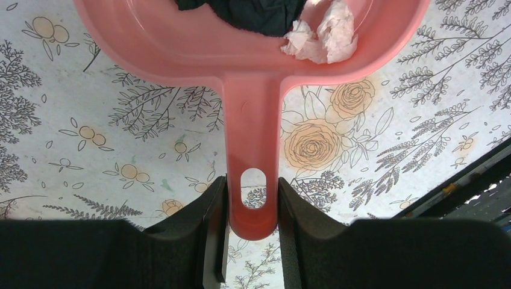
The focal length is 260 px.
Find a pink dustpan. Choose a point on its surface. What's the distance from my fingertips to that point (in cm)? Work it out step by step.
Where the fingertips would meet: pixel (252, 179), depth ≈ 14.9 cm
Pink dustpan: pixel (181, 49), depth ≈ 12.8 cm
Forward = object depth - fingertip depth = 12.8 - 14.9 = -2.1 cm
Right of the fingertips ≈ -3.5 cm
Down from the fingertips ≈ -6.7 cm
Distance = √(forward² + right² + down²) = √((-2.1)² + (-3.5)² + (-6.7)²) = 7.8 cm
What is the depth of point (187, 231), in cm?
6.9
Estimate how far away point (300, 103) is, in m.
0.159
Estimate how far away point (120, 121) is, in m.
0.159
